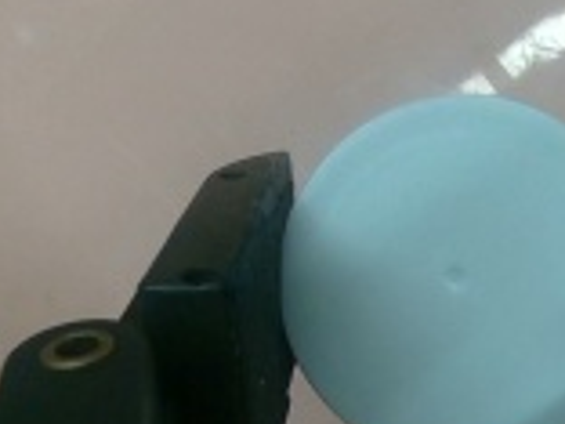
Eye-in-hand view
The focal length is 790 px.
(1) Guess how far the point at (x=56, y=407) is from the lens.
Solution: 6.8 centimetres
(2) Any idea how far the point at (x=56, y=407) is from the point at (x=516, y=360)?
Solution: 4.3 centimetres
(3) Please give distance of the point at (x=378, y=208) from the point at (x=316, y=179).
Solution: 0.8 centimetres
(4) Could you estimate how far the point at (x=378, y=208) is from the camera?
Solution: 8.0 centimetres
(5) How far away does the point at (x=106, y=70) sit from the point where this was shot?
Solution: 18.7 centimetres
(6) From this vantage point, how far off is the point at (x=516, y=360)?
Solution: 7.6 centimetres
(7) i need the depth for the point at (x=316, y=179)
Solution: 8.4 centimetres
(8) From where this photo was taken, how far away is the point at (x=30, y=364)?
Solution: 7.4 centimetres
